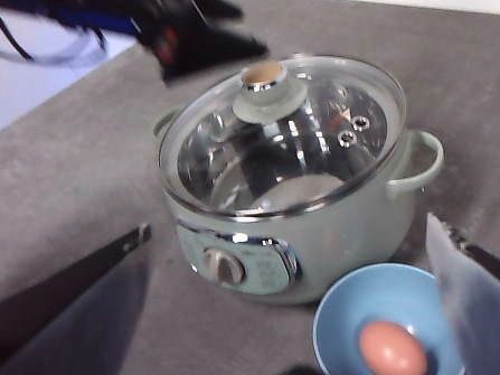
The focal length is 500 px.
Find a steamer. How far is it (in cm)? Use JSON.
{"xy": [341, 233], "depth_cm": 40.9}
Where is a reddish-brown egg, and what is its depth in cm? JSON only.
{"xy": [394, 353], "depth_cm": 39.0}
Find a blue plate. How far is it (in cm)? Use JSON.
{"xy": [337, 320], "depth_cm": 41.9}
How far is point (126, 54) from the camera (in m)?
0.972
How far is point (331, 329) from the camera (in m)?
0.411
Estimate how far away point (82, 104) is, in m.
0.851
